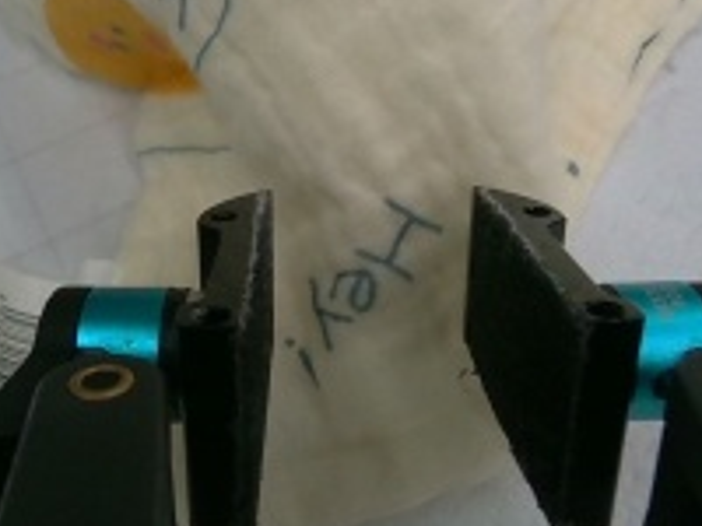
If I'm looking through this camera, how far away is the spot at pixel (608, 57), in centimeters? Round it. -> 15 centimeters
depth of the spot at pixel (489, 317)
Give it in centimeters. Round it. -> 10 centimeters
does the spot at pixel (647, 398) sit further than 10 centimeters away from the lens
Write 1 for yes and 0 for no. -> 0
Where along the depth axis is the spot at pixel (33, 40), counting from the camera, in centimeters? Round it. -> 15 centimeters
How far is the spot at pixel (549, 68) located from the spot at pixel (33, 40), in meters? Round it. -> 0.10 meters
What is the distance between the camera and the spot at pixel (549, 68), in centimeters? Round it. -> 14 centimeters
